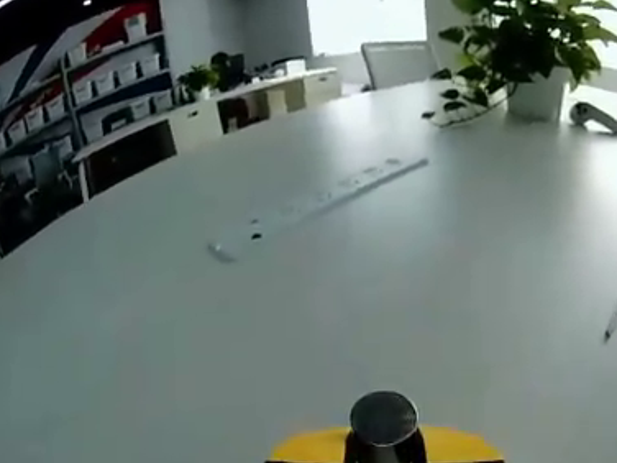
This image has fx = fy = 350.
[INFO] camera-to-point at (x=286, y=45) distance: 427.5 cm.
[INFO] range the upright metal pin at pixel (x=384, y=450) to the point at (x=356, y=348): 11.6 cm.
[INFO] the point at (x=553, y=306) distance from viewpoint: 18.6 cm.
